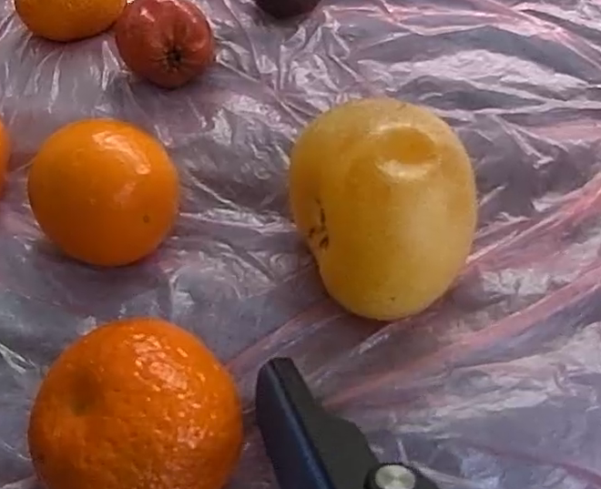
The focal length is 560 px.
At what distance from the camera does the spot at pixel (269, 238) appear? Use a full sentence. From the viewpoint of this photo, the spot at pixel (269, 238) is 0.147 metres away.
In the actual world, the spot at pixel (145, 85) is how far from the spot at pixel (594, 133)? Reply in plain English. Straight-line distance, the spot at pixel (145, 85) to the spot at pixel (594, 133): 0.154 metres.
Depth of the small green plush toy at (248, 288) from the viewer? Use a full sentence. No small green plush toy in view, so I can't say.
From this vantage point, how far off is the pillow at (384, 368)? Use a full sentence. This photo doesn't show any pillow.
From where this photo was taken, how far away is the bumpy orange at (136, 429)? Use a full sentence. The camera sees the bumpy orange at (136, 429) at a depth of 0.093 metres.
